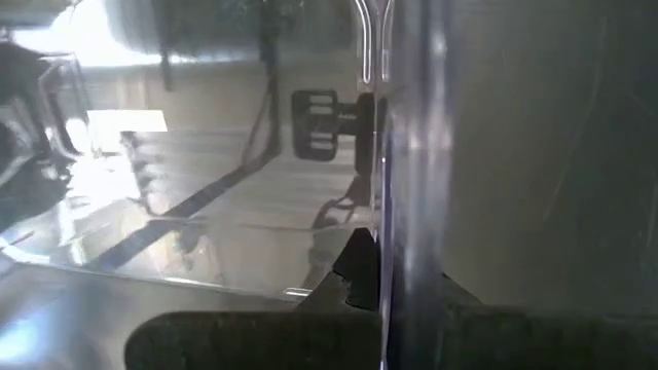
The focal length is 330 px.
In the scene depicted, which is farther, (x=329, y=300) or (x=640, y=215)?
(x=640, y=215)

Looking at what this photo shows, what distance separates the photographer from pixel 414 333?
0.061 m

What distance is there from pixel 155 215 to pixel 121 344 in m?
0.218

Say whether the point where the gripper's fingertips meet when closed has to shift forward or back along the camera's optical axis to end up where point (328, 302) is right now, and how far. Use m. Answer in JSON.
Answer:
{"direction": "back", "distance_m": 0.048}

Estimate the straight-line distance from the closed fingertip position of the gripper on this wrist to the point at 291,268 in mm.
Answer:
125

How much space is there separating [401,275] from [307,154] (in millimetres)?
134

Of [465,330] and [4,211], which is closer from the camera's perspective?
[465,330]

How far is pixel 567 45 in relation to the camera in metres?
0.167

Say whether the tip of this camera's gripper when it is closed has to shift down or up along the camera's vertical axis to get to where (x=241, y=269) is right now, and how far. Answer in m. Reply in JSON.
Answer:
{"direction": "down", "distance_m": 0.038}

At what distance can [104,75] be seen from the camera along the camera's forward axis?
0.668 ft

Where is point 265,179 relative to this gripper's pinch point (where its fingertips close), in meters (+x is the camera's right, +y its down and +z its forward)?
(-0.052, -0.023, 0.098)

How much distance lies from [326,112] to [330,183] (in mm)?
42

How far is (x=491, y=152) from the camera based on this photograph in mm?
191

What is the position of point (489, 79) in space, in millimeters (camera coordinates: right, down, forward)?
(84, -57, 177)

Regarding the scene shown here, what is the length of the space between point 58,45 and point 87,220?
0.384 feet

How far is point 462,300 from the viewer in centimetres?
6.4

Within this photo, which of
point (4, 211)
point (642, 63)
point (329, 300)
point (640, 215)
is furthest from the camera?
point (4, 211)

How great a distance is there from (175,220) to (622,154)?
0.274 metres

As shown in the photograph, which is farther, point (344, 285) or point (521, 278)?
point (521, 278)

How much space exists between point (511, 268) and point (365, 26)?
0.175 metres

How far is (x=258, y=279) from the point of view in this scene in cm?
23.0

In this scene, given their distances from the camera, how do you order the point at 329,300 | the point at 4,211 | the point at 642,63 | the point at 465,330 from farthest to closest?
the point at 4,211
the point at 642,63
the point at 329,300
the point at 465,330

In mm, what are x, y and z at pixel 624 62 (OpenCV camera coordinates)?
(146, -63, 166)

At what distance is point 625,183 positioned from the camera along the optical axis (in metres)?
0.187

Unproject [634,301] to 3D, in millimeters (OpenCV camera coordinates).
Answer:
(195, 74, 214)

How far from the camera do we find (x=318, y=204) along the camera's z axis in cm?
20.6

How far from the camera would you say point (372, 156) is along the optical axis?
190mm
